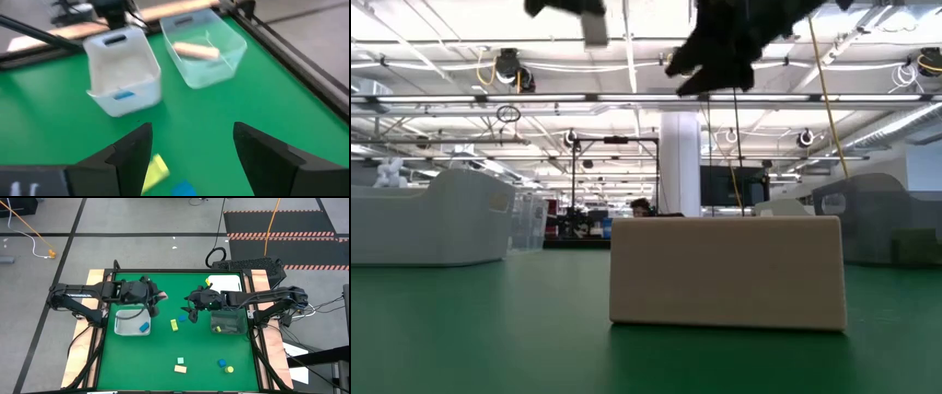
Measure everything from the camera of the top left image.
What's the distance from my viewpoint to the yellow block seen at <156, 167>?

It's about 277 millimetres away.

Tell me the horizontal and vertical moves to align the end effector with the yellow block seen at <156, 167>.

Go 40 millimetres left and 143 millimetres down.

